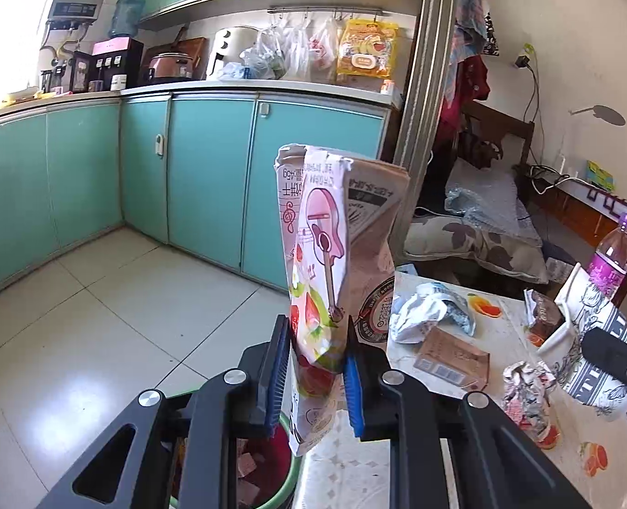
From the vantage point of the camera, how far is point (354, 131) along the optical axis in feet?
2.419

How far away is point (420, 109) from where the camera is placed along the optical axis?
46.2 centimetres

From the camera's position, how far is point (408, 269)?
0.859 m

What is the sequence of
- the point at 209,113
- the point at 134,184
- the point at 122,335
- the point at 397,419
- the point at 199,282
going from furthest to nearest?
the point at 134,184 → the point at 199,282 → the point at 209,113 → the point at 122,335 → the point at 397,419

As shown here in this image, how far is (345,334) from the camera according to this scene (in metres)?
0.088

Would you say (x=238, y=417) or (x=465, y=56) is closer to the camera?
(x=238, y=417)

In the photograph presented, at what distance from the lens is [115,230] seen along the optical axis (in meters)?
1.261

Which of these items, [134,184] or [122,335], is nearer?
[122,335]

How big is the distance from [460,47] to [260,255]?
3.040ft

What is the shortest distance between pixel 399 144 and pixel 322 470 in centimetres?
53.2

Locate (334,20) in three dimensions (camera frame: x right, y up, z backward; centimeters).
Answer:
(9.9, 111.7, -99.5)

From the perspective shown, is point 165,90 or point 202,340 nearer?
point 202,340

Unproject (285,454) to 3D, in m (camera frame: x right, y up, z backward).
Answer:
(-0.049, -0.341, -0.390)

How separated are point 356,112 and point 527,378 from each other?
0.739 meters

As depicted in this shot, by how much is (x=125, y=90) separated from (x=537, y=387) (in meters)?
1.613

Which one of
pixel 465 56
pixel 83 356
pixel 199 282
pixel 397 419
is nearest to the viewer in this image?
pixel 397 419

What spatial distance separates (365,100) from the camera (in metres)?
0.687

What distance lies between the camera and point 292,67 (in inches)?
36.59

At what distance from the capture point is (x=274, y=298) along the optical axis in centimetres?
104.9

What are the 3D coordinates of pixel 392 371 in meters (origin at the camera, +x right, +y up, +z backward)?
(0.024, -0.036, -0.078)

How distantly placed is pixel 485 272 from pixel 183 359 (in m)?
0.931

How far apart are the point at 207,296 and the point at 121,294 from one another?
351 mm

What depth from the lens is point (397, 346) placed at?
30.0cm
